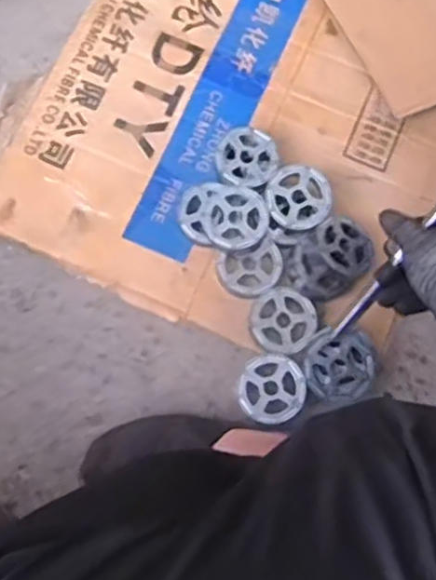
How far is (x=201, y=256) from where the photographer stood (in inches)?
34.25

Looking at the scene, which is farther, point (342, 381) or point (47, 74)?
point (47, 74)

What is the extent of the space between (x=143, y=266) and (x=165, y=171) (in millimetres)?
129

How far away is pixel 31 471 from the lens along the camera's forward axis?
81.9 centimetres

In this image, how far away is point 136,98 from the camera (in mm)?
920

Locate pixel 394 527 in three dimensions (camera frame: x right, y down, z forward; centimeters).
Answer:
(9.8, 13.1, 39.8)

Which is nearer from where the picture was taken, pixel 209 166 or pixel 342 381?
pixel 342 381

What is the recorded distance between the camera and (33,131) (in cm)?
90.7

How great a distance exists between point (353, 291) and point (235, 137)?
238 mm

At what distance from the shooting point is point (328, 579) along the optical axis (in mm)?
381

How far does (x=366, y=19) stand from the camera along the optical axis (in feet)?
3.04

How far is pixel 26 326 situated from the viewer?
85.9cm

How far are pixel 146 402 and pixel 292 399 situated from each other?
0.17 m

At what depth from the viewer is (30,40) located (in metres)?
0.95

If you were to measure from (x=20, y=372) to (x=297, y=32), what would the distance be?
0.57 m

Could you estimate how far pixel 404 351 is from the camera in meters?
0.86

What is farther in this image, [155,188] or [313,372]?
[155,188]

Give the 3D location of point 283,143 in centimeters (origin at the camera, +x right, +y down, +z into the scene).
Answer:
(8.6, -19.0, 91.3)

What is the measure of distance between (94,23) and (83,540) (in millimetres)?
731

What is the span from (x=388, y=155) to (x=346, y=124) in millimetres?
68

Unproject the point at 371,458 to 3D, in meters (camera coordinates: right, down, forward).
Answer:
(0.096, 0.105, 0.447)
